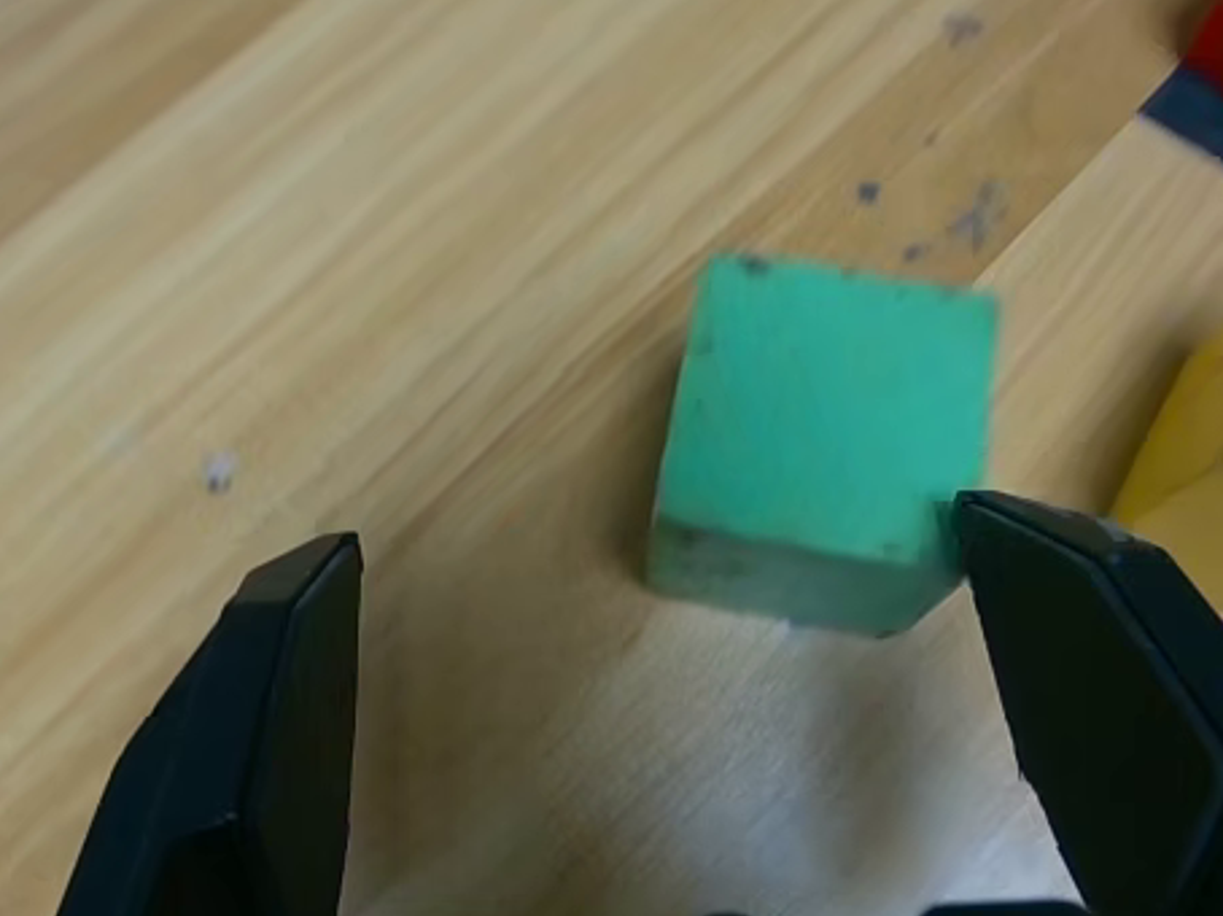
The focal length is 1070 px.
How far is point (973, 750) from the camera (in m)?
0.158
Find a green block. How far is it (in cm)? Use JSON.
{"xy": [828, 432], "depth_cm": 13.2}
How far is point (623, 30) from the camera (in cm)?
20.7
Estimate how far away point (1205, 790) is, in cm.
7.7
